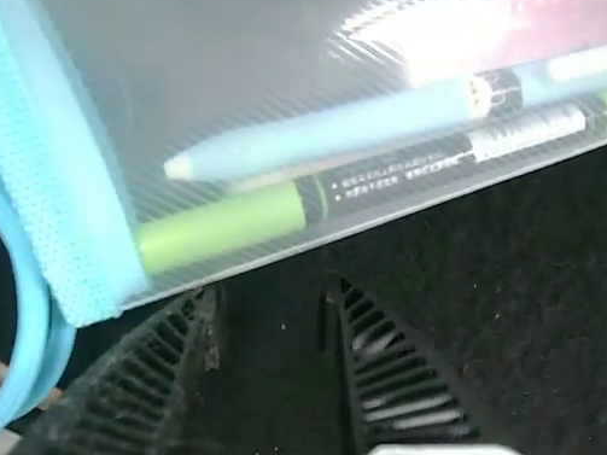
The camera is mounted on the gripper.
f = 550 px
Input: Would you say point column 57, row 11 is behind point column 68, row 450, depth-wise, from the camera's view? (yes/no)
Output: Yes.
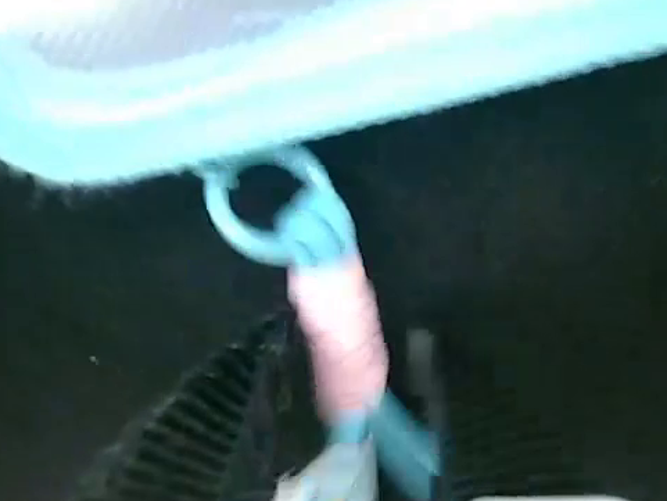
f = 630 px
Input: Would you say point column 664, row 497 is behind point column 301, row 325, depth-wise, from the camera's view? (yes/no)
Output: Yes.
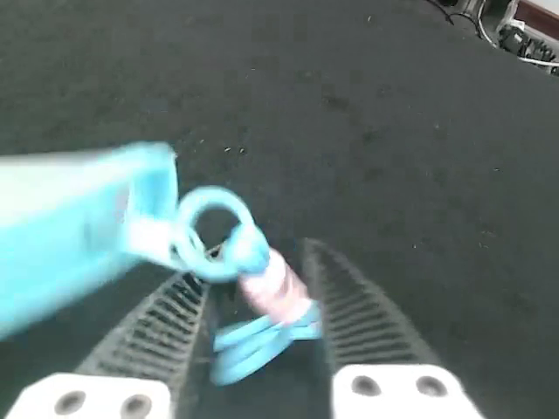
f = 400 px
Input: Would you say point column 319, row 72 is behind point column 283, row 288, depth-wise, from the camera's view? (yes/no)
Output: Yes.
